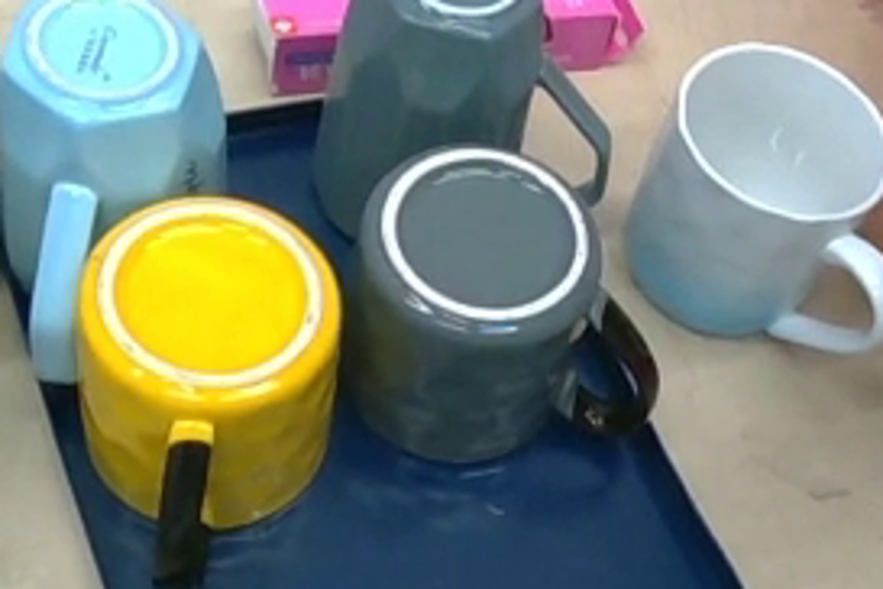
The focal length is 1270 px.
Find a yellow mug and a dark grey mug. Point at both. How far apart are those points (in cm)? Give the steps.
Yellow mug: pixel (205, 360), depth: about 38.5 cm
Dark grey mug: pixel (480, 263), depth: about 42.1 cm
Difference across the image: about 9.0 cm
Depth difference = 42.1 - 38.5 = 3.6 cm
Straight-line distance = sqrt(difference across the image^2 + depth difference^2) = sqrt(9.0^2 + 3.6^2) = 9.7 cm
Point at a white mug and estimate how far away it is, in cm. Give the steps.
Location: (774, 150)
Edge pixels: (757, 331), (801, 52)
Size in pixels = sqrt((801 - 757)^2 + (331 - 52)^2) = 282 px
Real size: about 11.2 cm
Depth = focal length * real size / size in pixels = 1270 * 11.2 / 282 = 50.4 cm
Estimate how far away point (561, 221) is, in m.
0.435
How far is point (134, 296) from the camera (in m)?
0.391
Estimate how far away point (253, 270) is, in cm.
40.4
